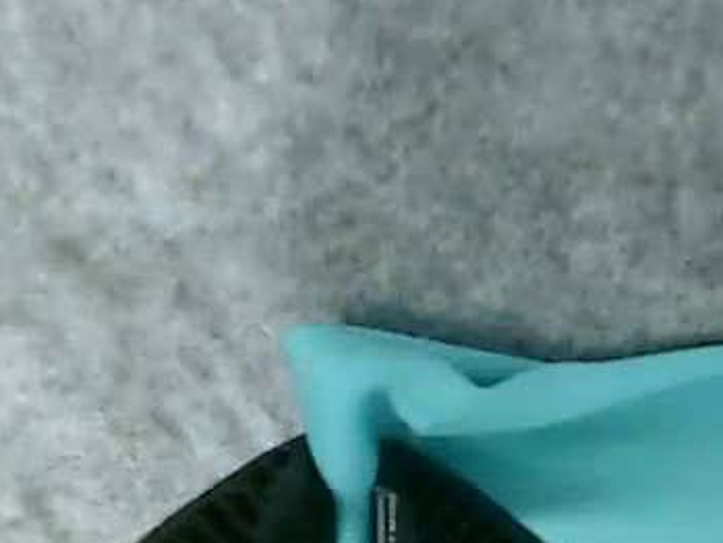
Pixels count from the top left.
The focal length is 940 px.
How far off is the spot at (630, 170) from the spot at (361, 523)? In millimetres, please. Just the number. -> 58
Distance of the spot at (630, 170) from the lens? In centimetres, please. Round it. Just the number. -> 11
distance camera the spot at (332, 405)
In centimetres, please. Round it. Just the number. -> 12
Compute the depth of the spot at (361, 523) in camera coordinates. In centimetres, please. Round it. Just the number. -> 13
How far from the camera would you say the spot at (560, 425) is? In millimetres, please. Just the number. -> 120
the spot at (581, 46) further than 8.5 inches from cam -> No
